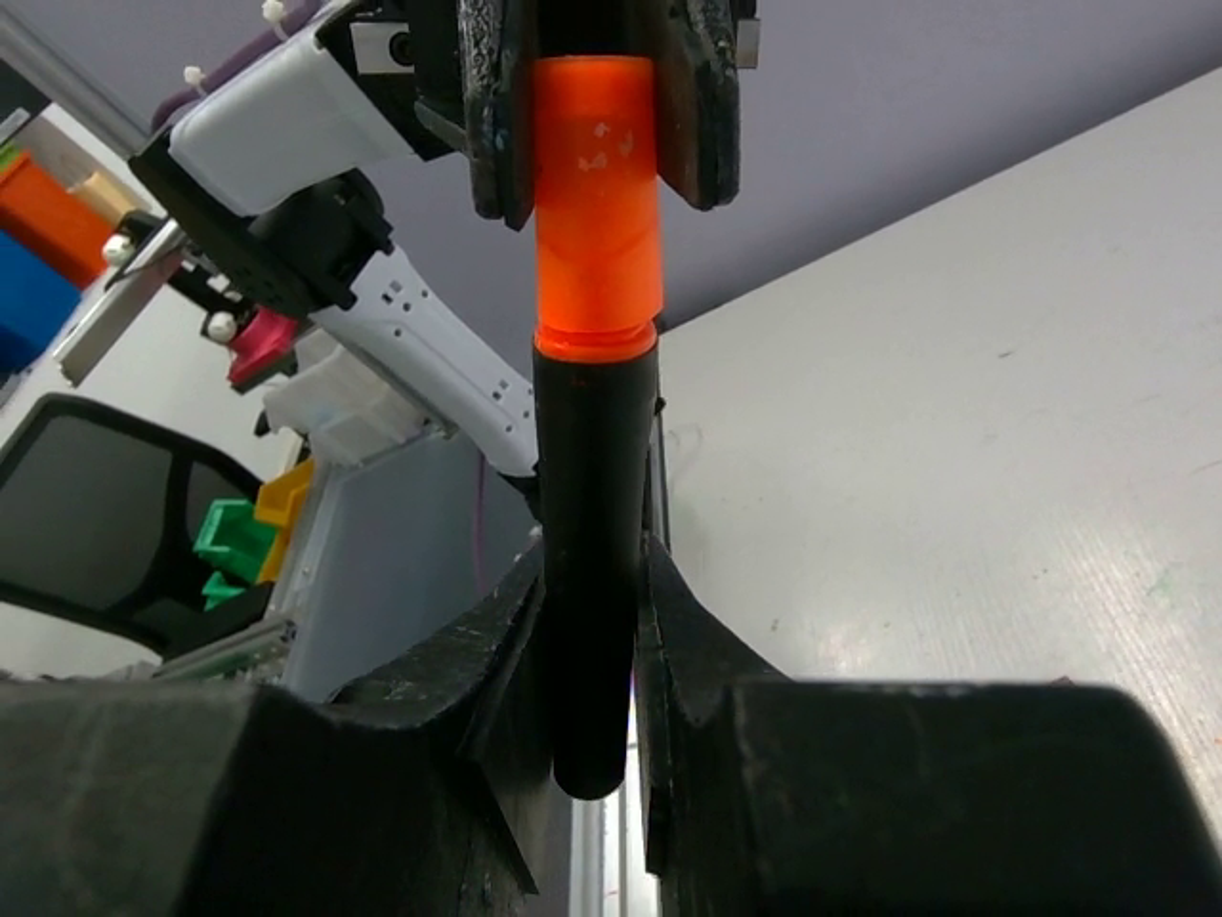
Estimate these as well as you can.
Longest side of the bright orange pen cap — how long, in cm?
3.2
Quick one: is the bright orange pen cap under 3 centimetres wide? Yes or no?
Yes
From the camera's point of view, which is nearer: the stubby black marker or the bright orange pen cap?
bright orange pen cap
